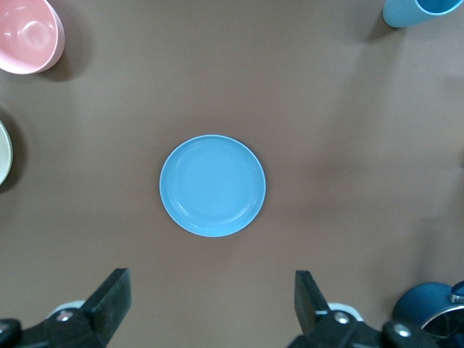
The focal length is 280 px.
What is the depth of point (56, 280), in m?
0.598
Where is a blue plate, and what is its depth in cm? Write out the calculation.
Position in the image: (212, 180)
Edges: (159, 185), (264, 185)
Size in the image = 264 - 159 = 105 px
Real size ≈ 19.9 cm
Distance = focal length · real size / size in the image = 280 · 19.9 / 105 = 53.1 cm
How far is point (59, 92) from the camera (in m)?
0.513
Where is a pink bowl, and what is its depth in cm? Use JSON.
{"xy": [31, 27], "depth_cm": 48.0}
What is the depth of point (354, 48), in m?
0.491
